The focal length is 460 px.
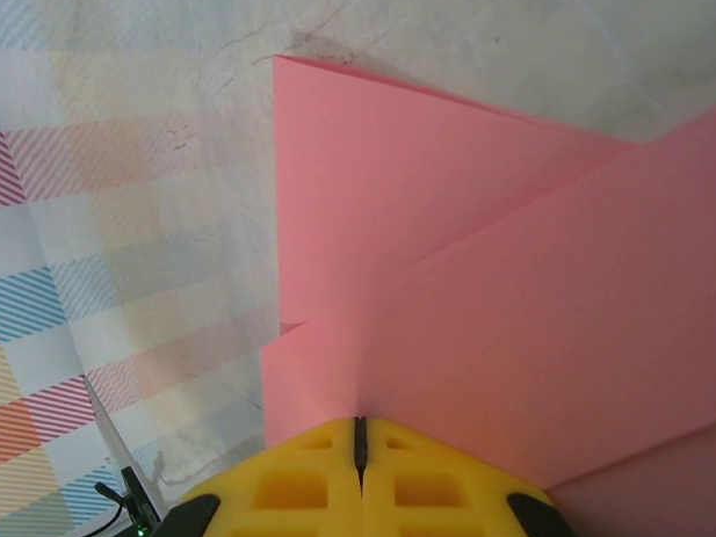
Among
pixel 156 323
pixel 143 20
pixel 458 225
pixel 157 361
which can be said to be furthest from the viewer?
pixel 157 361

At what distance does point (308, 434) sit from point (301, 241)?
0.119ft

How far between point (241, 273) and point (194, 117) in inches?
1.62

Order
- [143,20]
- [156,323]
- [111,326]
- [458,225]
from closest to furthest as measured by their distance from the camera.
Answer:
[458,225] → [143,20] → [156,323] → [111,326]

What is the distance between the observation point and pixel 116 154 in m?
0.178

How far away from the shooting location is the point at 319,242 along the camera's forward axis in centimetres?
8.6

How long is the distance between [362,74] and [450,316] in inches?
1.48

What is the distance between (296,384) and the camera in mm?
111

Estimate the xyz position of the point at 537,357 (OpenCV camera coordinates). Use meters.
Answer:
(0.023, 0.011, 0.058)

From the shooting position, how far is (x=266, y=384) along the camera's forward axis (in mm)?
125

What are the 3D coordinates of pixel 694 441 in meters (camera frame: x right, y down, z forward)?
(0.035, 0.018, 0.047)

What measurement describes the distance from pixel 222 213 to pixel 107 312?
0.244 metres

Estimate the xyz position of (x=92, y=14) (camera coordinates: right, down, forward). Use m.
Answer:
(-0.088, -0.084, 0.150)

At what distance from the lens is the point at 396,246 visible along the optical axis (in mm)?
71

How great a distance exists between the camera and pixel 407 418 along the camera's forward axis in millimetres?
82

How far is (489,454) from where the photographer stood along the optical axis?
7.0 centimetres

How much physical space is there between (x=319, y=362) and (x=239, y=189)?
1.75 inches

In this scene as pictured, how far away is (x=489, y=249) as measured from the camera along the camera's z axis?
0.193ft

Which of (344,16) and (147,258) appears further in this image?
(147,258)

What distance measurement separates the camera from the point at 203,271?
143mm

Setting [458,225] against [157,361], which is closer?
[458,225]

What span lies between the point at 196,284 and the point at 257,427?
51mm
